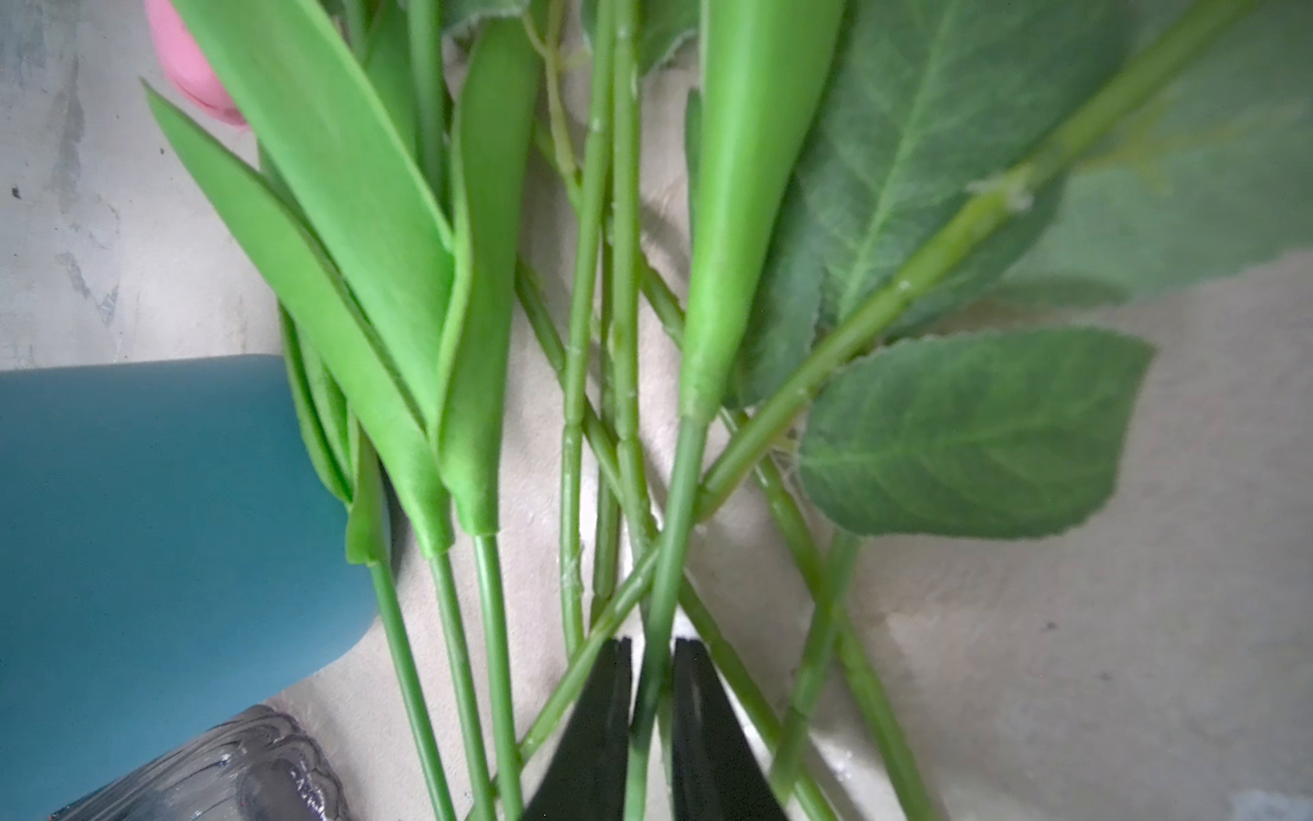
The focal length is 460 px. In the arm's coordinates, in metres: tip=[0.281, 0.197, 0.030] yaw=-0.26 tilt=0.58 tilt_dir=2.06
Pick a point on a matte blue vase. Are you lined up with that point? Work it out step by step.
Matte blue vase: at (184, 591)
Spot straight below the gripper: (651, 670)
Error right in the image ≈ -0.099 m
Error up in the image ≈ 0.011 m
Image right, in the arm's axes = (cos(yaw), sin(yaw)) = (cos(-0.26), sin(-0.26)) = (0.966, -0.257)
Image up, in the arm's axes = (-sin(yaw), cos(yaw)) = (0.257, 0.966)
Move = error right × image right + error up × image up = -0.099 × (0.966, -0.257) + 0.011 × (0.257, 0.966) = (-0.093, 0.036) m
Target = tip + move = (0.281, 0.197) + (-0.093, 0.036) = (0.188, 0.233) m
Distance to move = √((-0.093)² + 0.036²) = 0.100 m
Lined up (within 0.02 m)? 0.100 ≥ 0.02, so no
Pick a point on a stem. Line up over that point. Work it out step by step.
Stem: at (385, 588)
Spot straight below the gripper: (651, 670)
Error right in the image ≈ -0.085 m
Error up in the image ≈ 0.000 m
Image right, in the arm's axes = (cos(yaw), sin(yaw)) = (cos(-0.26), sin(-0.26)) = (0.966, -0.257)
Image up, in the arm's axes = (-sin(yaw), cos(yaw)) = (0.257, 0.966)
Move = error right × image right + error up × image up = -0.085 × (0.966, -0.257) + 0.000 × (0.257, 0.966) = (-0.082, 0.022) m
Target = tip + move = (0.281, 0.197) + (-0.082, 0.022) = (0.199, 0.219) m
Distance to move = √((-0.082)² + 0.022²) = 0.085 m
Lined up before moving (within 0.02 m)? 0.085 ≥ 0.02, so no
